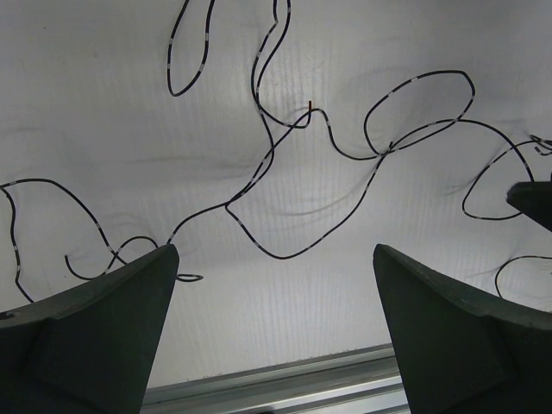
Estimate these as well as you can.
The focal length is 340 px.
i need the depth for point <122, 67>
It's 17.6 centimetres away.

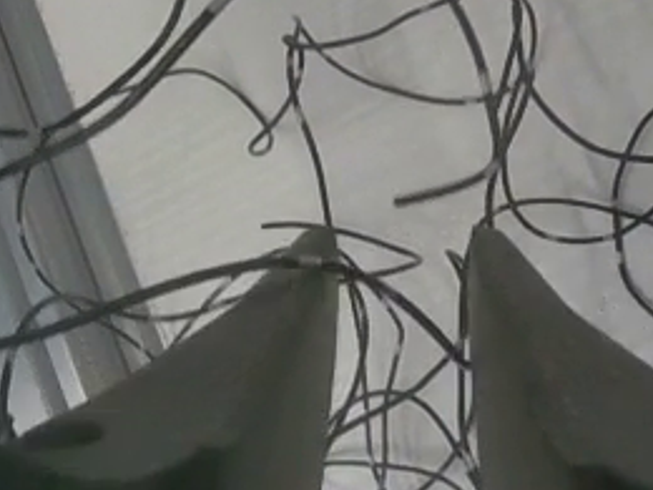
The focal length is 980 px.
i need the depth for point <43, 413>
It's 35.4 centimetres away.

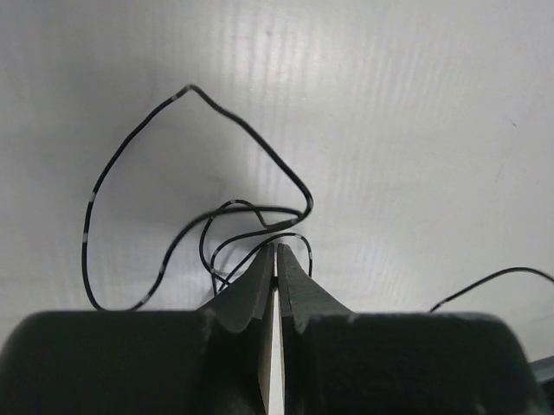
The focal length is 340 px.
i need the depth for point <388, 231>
It's 16.5 centimetres away.

